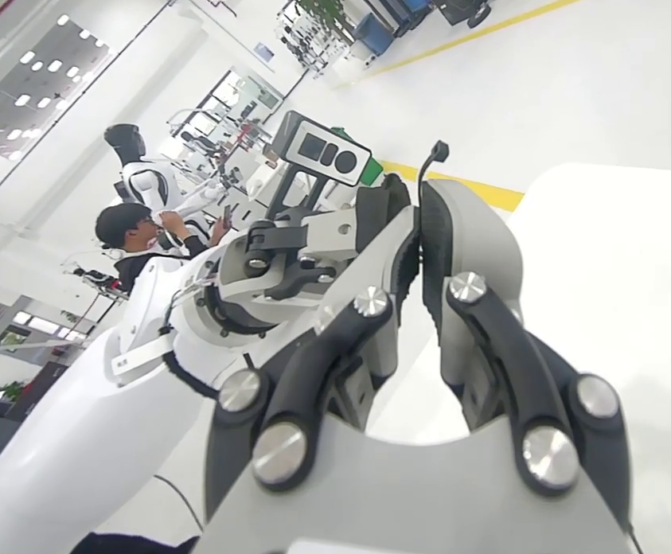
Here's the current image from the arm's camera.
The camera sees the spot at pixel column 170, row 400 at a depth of 32.0 centimetres.
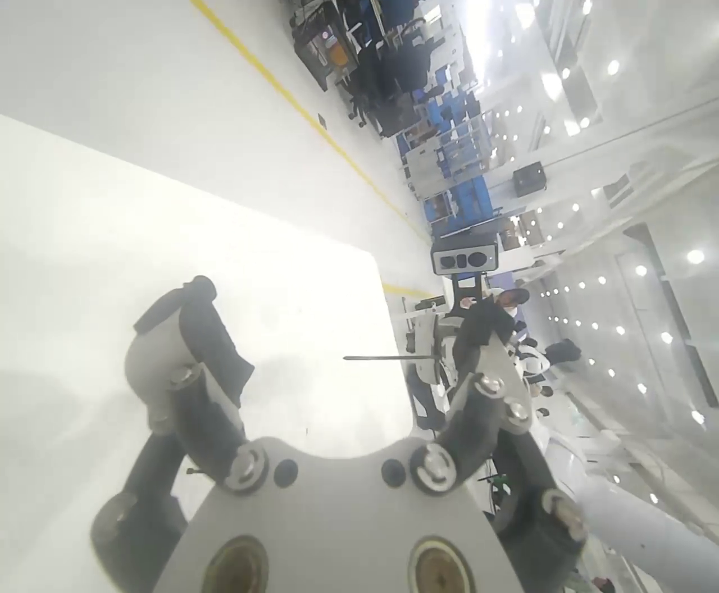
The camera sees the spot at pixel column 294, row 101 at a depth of 197.1 centimetres.
